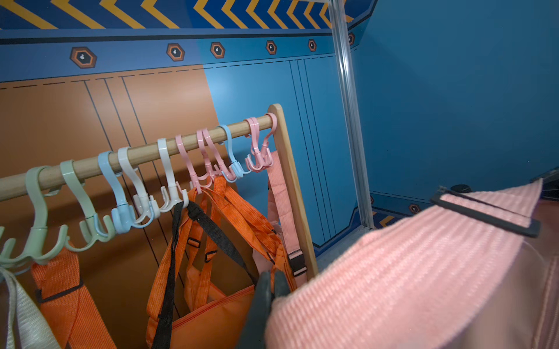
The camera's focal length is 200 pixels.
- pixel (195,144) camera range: 14.5 in.
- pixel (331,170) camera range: 34.4 in.
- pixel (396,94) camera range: 28.4 in.
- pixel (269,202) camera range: 23.1 in.
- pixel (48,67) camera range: 16.3 in.
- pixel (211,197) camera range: 15.3 in.
